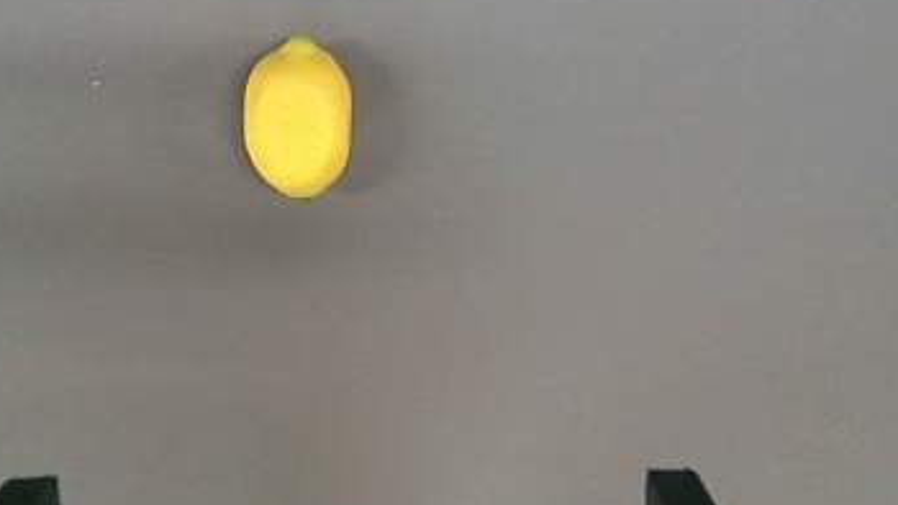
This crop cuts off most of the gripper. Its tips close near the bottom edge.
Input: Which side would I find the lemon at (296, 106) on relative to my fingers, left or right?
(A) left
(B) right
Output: (A) left
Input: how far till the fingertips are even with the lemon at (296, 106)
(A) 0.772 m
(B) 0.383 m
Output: (B) 0.383 m
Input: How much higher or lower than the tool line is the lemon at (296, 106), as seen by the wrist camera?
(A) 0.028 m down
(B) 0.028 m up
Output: (B) 0.028 m up
